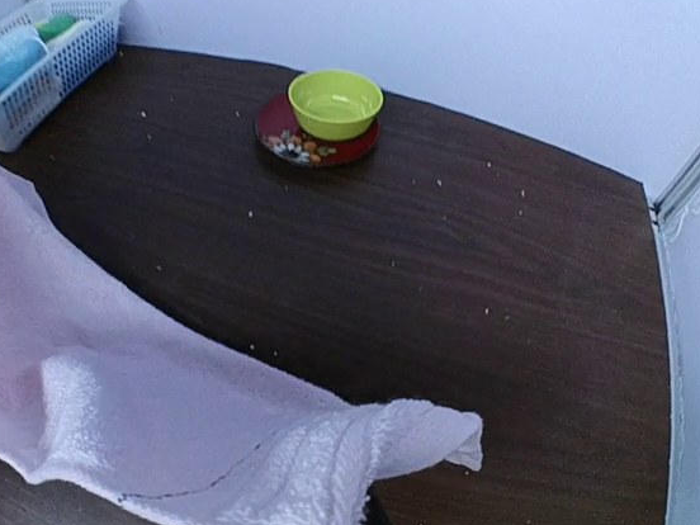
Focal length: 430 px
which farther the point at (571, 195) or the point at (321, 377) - the point at (571, 195)
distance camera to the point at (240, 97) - 563 mm
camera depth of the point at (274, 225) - 446 mm
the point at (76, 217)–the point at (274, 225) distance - 236 mm
